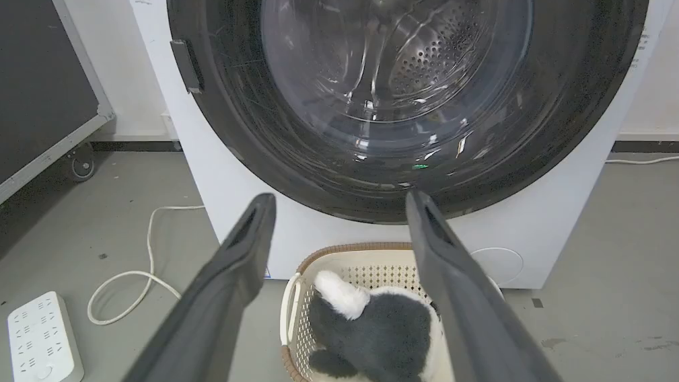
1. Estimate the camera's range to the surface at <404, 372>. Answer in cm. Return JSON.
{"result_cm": 45.2}
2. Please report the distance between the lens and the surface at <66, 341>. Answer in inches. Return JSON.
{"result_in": 23.6}
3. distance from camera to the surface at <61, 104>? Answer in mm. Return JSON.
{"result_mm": 932}
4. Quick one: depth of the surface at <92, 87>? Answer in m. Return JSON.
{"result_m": 1.030}
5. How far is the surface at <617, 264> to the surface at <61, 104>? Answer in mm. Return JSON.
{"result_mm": 1467}
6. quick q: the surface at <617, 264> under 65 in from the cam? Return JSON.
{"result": true}
